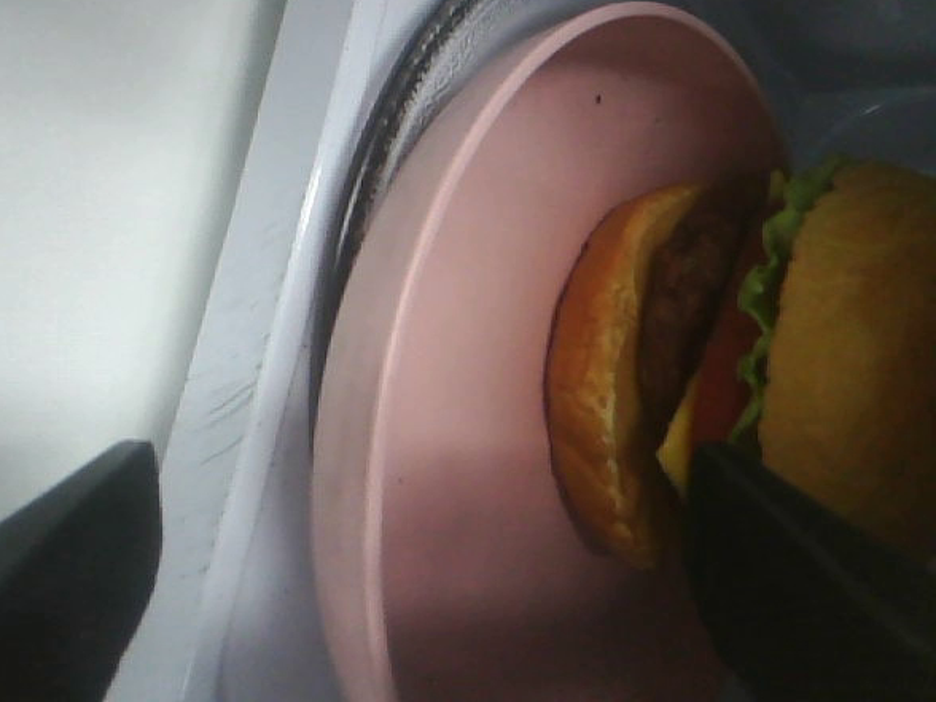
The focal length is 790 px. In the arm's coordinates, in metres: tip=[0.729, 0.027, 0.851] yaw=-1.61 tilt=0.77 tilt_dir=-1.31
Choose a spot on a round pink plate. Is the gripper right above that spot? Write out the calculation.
Round pink plate: pixel (459, 414)
Where the gripper would land: (354, 462)
Gap right in the image ≈ 0.060 m
Gap up in the image ≈ -0.013 m (measured parallel to the ground, though from here the point appears above the landing spot)
Image right, in the arm's axes = (cos(yaw), sin(yaw)) = (cos(-1.61), sin(-1.61)) = (-0.039, -0.999)
Image up, in the arm's axes = (-sin(yaw), cos(yaw)) = (0.999, -0.039)
Move = gap right × image right + gap up × image up = 0.060 × (-0.039, -0.999) + (-0.013) × (0.999, -0.039) = (-0.015, -0.059) m
New position = tip + move = (0.729, 0.027) + (-0.015, -0.059) = (0.714, -0.032) m
Distance to move = √((-0.015)² + (-0.059)²) = 0.061 m
Lined up (within 0.02 m)? 0.061 ≥ 0.02, so no
